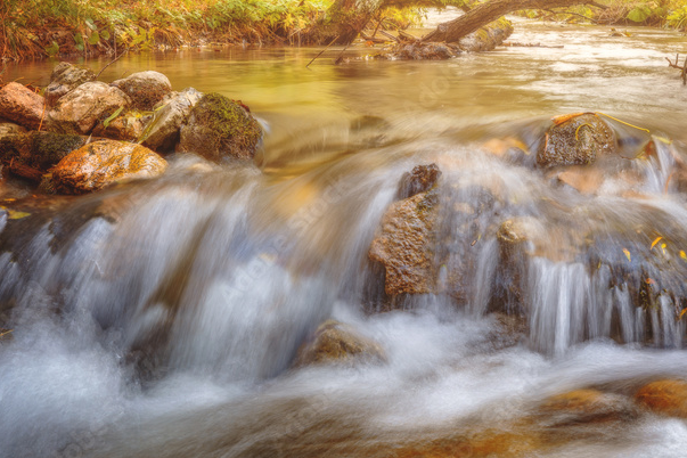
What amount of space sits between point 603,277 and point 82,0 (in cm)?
1000

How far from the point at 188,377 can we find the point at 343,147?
292 cm

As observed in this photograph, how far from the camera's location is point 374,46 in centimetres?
1363

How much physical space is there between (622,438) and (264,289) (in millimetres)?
2368

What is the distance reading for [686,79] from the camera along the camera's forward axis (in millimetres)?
8096

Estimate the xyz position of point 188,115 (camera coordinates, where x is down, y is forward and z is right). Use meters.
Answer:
(-0.99, 5.87, -1.34)

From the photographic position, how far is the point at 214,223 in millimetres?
4903

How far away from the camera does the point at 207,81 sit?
8.80 meters

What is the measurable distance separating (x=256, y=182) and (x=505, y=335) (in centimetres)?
246

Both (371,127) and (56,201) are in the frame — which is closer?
(56,201)

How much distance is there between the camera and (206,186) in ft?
17.3

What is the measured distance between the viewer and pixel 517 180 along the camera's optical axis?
489 cm

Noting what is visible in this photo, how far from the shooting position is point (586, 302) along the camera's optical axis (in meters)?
3.83

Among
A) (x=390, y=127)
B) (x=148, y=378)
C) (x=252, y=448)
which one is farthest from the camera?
(x=390, y=127)

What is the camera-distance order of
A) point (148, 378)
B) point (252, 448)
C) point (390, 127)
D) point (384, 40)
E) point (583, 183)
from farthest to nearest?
point (384, 40) > point (390, 127) > point (583, 183) > point (148, 378) > point (252, 448)

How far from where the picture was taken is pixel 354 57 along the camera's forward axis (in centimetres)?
1201

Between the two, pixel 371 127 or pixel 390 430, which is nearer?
pixel 390 430

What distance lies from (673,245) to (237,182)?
3.25 m

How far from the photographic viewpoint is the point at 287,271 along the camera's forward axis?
4473mm

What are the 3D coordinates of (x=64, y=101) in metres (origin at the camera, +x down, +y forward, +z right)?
(-1.09, 5.84, -2.38)

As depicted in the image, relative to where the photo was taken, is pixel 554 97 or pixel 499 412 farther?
pixel 554 97

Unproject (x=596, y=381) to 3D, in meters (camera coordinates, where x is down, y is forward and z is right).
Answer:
(0.81, 3.41, 1.35)

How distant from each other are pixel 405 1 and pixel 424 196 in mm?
9917
